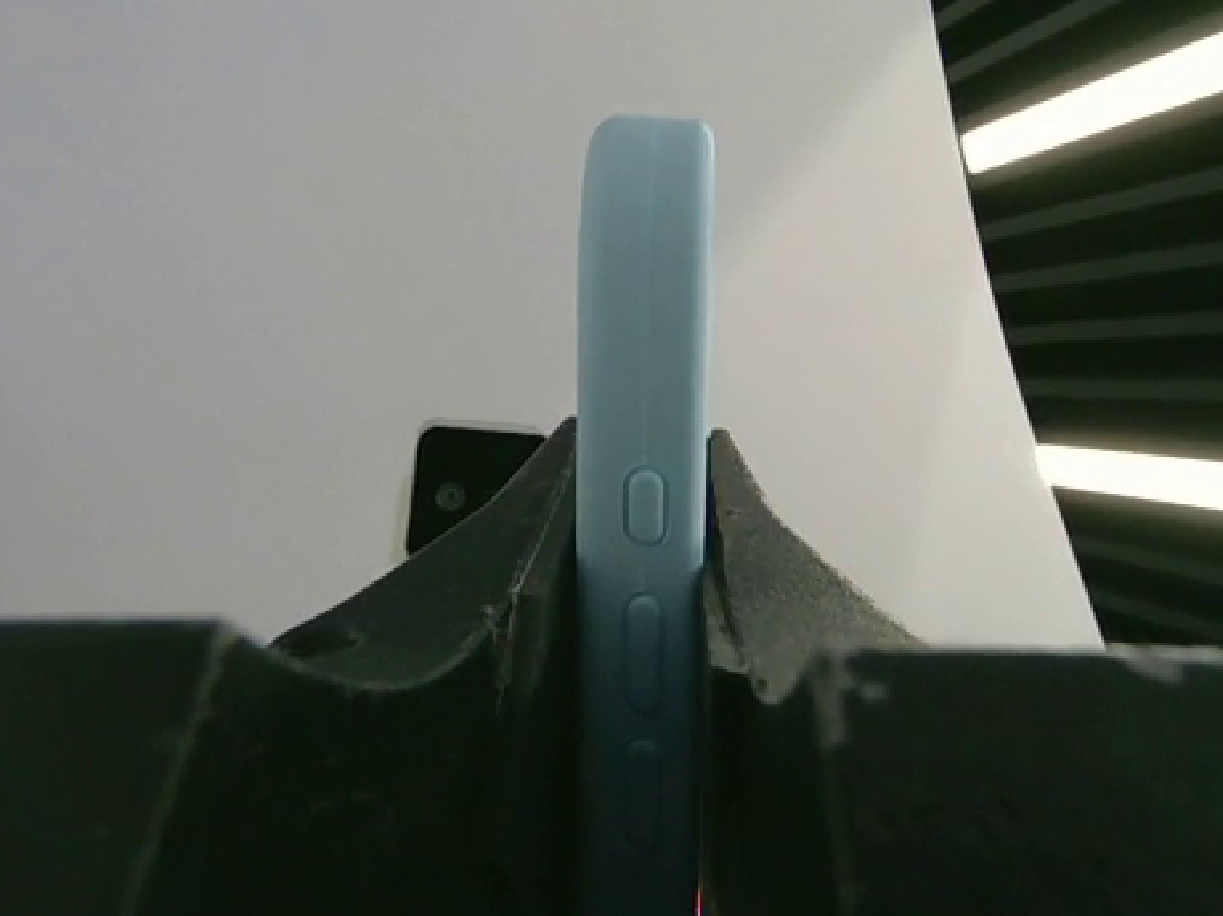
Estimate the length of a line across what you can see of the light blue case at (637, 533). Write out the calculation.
True span ~ 1.1 cm
Edges: (576, 532), (703, 535)
Span in the image = sqrt((703 - 576)**2 + (535 - 532)**2) = 127 px
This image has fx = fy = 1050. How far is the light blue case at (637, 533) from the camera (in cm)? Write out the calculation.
Distance from the camera = focal length * true span / span in the image = 1050 * 1.1 / 127 = 9.1 cm
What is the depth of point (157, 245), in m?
0.781
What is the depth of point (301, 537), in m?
0.795
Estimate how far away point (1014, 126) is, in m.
2.745
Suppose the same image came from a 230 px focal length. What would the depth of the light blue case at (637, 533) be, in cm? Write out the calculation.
Distance from the camera = focal length * true span / span in the image = 230 * 1.1 / 127 = 2.0 cm
